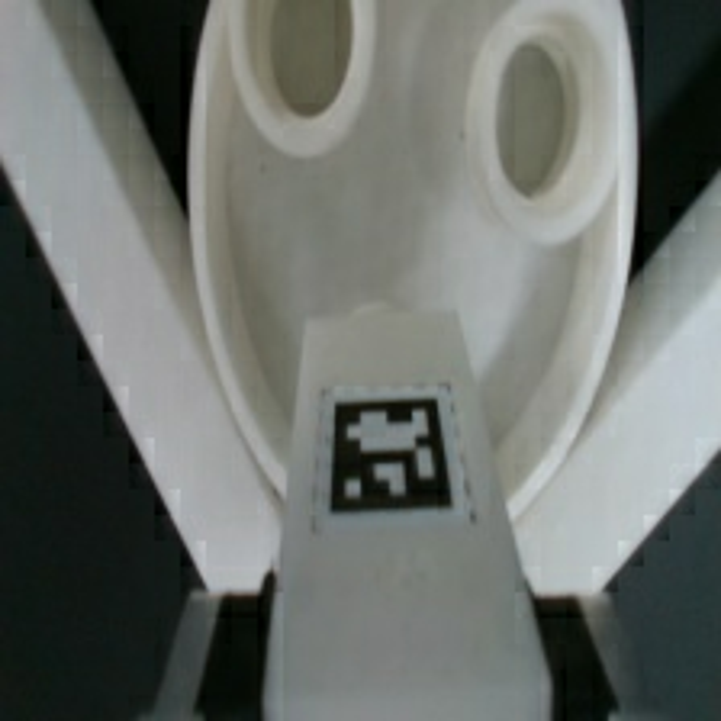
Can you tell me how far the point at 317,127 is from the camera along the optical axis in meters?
0.118

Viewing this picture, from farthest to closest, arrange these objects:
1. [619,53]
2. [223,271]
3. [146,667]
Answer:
[146,667] → [223,271] → [619,53]

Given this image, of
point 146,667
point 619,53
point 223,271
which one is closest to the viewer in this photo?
point 619,53

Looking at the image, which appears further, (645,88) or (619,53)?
(645,88)

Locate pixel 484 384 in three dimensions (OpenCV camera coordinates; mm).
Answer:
(33, 5, 143)

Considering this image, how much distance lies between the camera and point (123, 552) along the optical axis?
6.28 inches

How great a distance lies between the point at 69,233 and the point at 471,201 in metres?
0.101

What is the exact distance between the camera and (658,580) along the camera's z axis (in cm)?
15.7

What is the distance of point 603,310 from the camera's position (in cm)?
12.0

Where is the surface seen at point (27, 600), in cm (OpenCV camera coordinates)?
(-10.8, 4.4, 16.2)

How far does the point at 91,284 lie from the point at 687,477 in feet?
0.477

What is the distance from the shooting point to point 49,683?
165 millimetres

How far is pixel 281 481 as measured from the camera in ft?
0.416

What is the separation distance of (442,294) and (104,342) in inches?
3.43

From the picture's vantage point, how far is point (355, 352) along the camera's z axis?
0.320 feet

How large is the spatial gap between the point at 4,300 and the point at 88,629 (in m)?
0.062

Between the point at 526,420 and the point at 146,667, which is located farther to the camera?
the point at 146,667

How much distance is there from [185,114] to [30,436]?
0.243 feet

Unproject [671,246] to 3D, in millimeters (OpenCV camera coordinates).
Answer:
(83, -17, 139)

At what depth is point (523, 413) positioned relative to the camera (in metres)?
0.135

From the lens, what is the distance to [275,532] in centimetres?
12.9

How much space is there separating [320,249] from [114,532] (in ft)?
0.272

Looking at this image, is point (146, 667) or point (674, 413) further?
point (146, 667)
